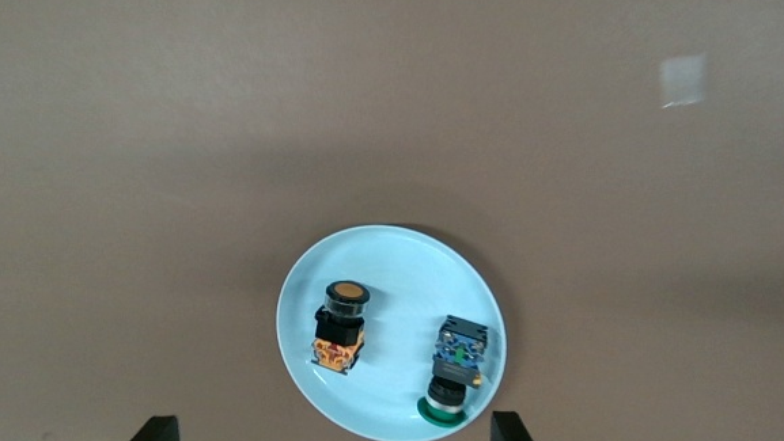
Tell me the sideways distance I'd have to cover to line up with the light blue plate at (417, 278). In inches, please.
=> Right: 1.8 inches
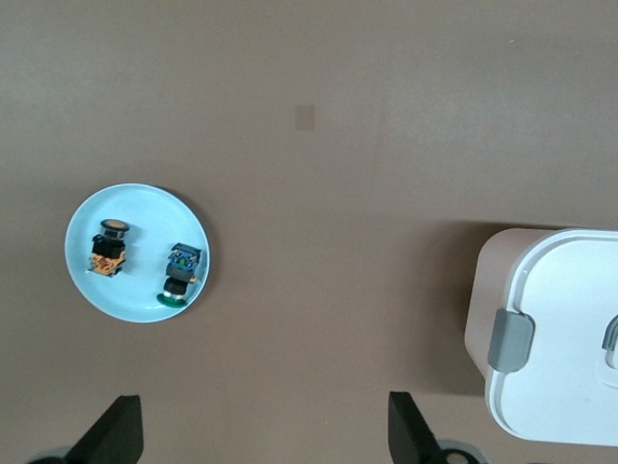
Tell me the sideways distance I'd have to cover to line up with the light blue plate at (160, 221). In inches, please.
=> Left: 6.5 inches
